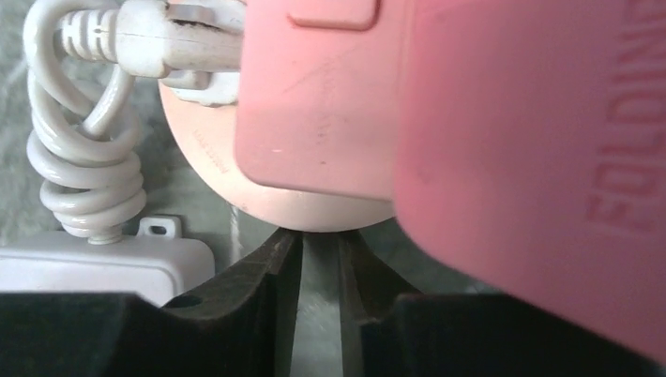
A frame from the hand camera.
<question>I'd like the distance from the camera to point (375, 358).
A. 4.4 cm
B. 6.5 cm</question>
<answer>A</answer>
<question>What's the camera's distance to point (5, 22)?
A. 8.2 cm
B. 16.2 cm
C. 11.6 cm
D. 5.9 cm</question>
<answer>B</answer>
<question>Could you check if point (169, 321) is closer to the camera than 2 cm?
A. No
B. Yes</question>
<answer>A</answer>
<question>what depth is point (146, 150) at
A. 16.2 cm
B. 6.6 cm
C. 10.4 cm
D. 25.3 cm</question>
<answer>A</answer>
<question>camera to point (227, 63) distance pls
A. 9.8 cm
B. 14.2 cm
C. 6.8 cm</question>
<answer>A</answer>
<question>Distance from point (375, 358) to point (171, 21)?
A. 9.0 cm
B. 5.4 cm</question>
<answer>A</answer>
